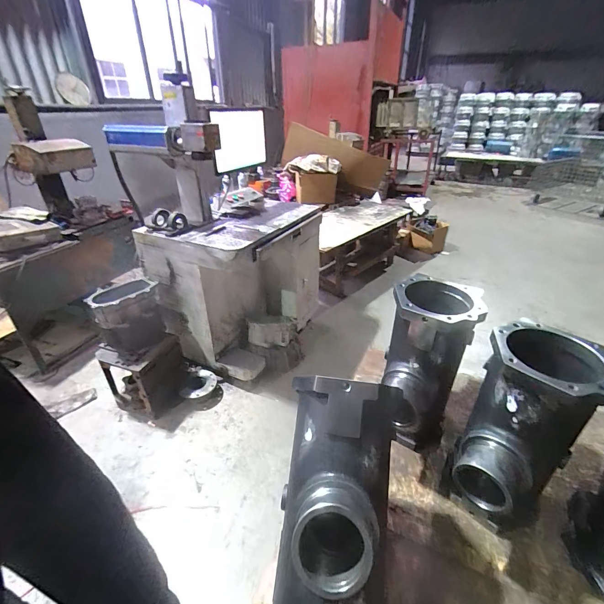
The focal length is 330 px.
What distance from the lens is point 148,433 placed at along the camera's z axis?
1469mm

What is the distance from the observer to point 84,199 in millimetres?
2059

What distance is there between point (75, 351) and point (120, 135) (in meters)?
1.296

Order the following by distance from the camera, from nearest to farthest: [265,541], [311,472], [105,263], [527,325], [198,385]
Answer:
[311,472] < [527,325] < [265,541] < [198,385] < [105,263]

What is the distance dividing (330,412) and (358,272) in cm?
203.5

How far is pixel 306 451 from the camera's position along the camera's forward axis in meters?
0.528

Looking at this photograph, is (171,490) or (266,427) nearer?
(171,490)

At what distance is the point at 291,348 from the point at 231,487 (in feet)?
2.387

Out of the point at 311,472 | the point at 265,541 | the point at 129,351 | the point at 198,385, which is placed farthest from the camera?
the point at 198,385

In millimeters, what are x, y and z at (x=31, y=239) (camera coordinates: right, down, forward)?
(-1344, -310, 1645)

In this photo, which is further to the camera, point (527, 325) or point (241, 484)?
point (241, 484)

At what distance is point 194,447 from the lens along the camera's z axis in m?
1.420

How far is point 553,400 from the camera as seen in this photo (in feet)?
1.697

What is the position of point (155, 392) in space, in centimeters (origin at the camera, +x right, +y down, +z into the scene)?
(-68.8, 42.5, 155.0)

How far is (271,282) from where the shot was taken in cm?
181.4

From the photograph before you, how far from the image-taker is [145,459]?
53.88 inches

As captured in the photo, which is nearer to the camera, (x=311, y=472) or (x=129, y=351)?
(x=311, y=472)

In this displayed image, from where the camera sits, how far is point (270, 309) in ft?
6.226

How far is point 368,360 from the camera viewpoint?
3.974 ft

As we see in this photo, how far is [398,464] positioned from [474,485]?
0.797ft

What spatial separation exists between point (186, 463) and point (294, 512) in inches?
41.68

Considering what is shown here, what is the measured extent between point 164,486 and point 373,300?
1.570m

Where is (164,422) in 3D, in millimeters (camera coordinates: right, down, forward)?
(-630, 552, 1518)
